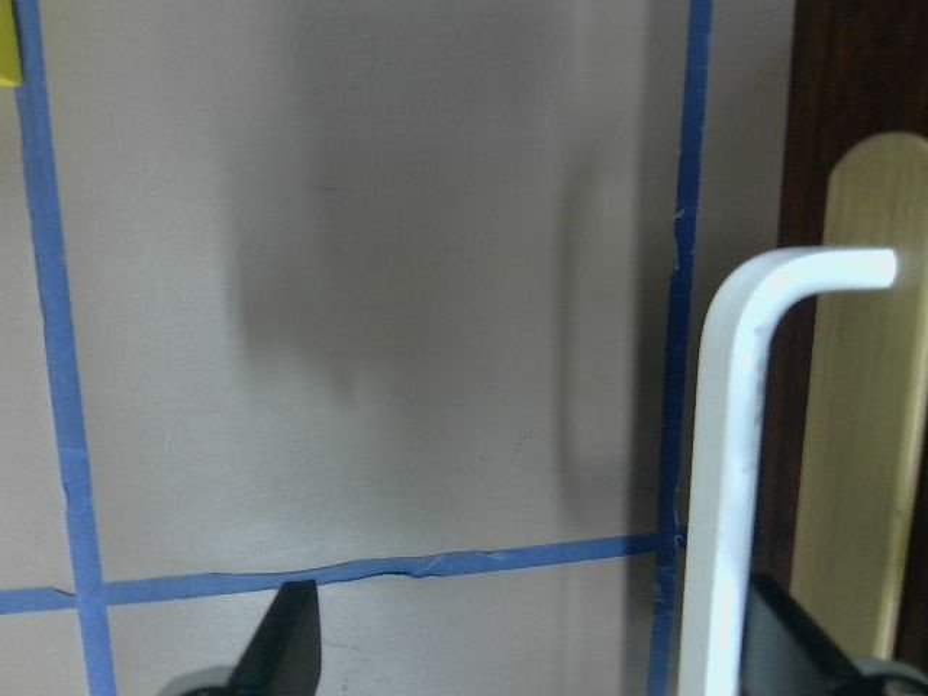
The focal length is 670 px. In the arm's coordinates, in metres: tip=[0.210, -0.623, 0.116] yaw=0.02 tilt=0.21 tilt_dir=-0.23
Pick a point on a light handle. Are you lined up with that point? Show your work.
Light handle: pixel (732, 466)
Spot straight below the gripper: (439, 443)
Gap right in the image ≈ 0.056 m
Gap up in the image ≈ 0.026 m (measured in the arm's xy plane; from this camera angle, the point appears below the landing spot)
Image right, in the arm's axes = (cos(yaw), sin(yaw)) = (cos(0.02), sin(0.02)) = (1.000, 0.020)
Image up, in the arm's axes = (-sin(yaw), cos(yaw)) = (-0.020, 1.000)
Move = gap right × image right + gap up × image up = 0.056 × (1.000, 0.020) + 0.026 × (-0.020, 1.000) = (0.055, 0.027) m
New position = tip + move = (0.210, -0.623) + (0.055, 0.027) = (0.265, -0.596) m
Length of the move = √(0.055² + 0.027²) = 0.061 m
Lined up (within 0.02 m)? 0.061 ≥ 0.02, so no
